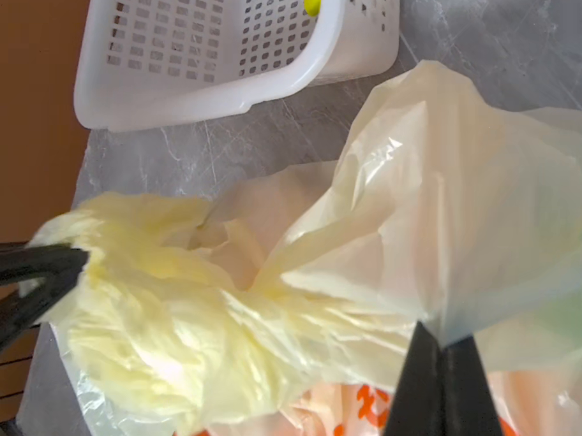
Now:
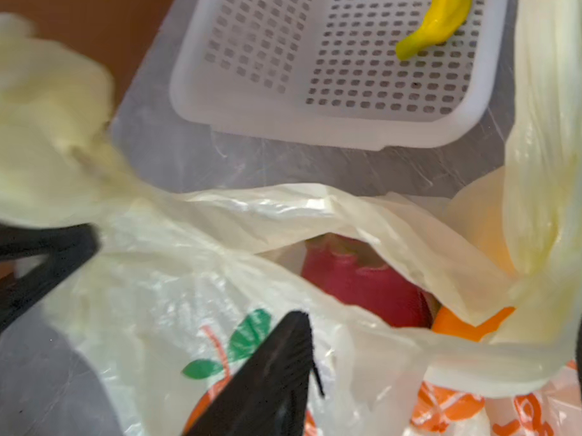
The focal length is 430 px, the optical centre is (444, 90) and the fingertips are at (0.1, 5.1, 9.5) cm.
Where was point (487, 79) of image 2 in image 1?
[336, 1]
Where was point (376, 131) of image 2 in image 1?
[239, 91]
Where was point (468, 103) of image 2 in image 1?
[320, 34]
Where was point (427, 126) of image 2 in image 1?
[285, 71]
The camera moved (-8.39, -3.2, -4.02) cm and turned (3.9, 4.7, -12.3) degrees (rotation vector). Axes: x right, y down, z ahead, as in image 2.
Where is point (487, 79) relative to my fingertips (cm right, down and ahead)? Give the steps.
Same point in image 1: (336, 1)
Lens distortion: small
With the camera's turn undone = (336, 1) rotated by (-3.9, -4.7, 12.3) degrees = (318, 4)
Parallax in x = 318 - 487 = -169 px
Pixels from centre = 318 - 444 = -126 px
Depth = (focal length * move right - pixels from centre * move ahead) / parallax = (430 * (-8.39) - (-126) * (-4.02)) / (-169) = (-3607.7 - 506.52) / (-169) = -4114.22 / (-169) = 24.3 cm
Right of the camera = (x - centre x) * depth / focal length = (487 - 444) * 24.3 / 430 = 2.4 cm
Down from the camera = (y - centre y) * depth / focal length = (79 - 90) * 24.3 / 430 = -0.6 cm
From the fingertips = (right, down, depth) - fingertips = (2.4, -0.6, 24.3) - (0.1, 5.1, 9.5) = (2.3, -5.7, 14.8) cm
Between the fingers? no
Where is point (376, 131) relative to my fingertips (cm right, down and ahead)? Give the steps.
Same point in image 1: (239, 91)
Lens distortion: small
With the camera's turn undone = (239, 91) rotated by (-3.9, -4.7, 12.3) degrees = (196, 71)
Parallax in x = 196 - 376 = -180 px
Pixels from centre = 196 - 444 = -248 px
Depth = (focal length * move right - pixels from centre * move ahead) / parallax = (430 * (-8.39) - (-248) * (-4.02)) / (-180) = (-3607.7 - 996.96) / (-180) = -4604.66 / (-180) = 25.6 cm
Right of the camera ~ -4.1 cm
Down from the camera ~ 2.3 cm
From the fingertips = (right, down, depth) - fingertips = (-4.1, 2.3, 25.6) - (0.1, 5.1, 9.5) = (-4.2, -2.8, 16.1) cm
Between the fingers? no
